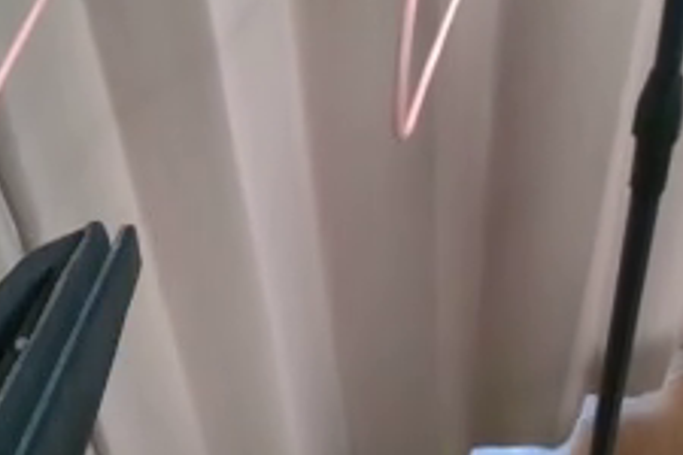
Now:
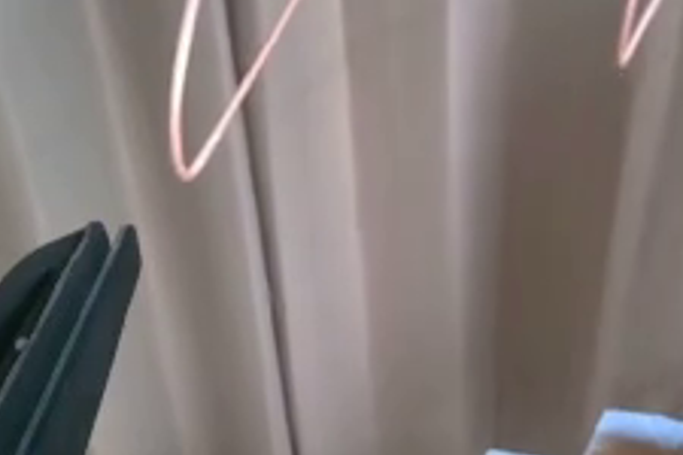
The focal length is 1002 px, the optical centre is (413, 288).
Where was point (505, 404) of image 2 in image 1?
[359, 445]
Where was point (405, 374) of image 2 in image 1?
[242, 441]
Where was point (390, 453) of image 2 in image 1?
out of view
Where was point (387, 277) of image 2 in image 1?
[204, 343]
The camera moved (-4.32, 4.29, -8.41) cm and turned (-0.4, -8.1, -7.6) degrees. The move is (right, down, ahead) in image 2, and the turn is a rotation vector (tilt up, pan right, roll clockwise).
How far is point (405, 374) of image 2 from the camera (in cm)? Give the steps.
In image 1: (242, 441)
Lens distortion: small
Corrected for the turn = (242, 441) rotated by (0.4, 8.1, 7.6) degrees = (367, 417)
Parallax in y = 417 − 374 = 43 px
Pixels from centre = 417 − 288 = 129 px
Depth = (focal length × move down − pixels from centre × move ahead) / parallax = (1002 × 4.29 − 129 × (-8.41)) / 43 = (4298.58 − (-1084.89)) / 43 = 5383.47 / 43 = 125.2 cm
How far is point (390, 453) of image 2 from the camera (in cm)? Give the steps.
In image 1: out of view, so can't triangulate
Estimated depth ≈ 134.6 cm
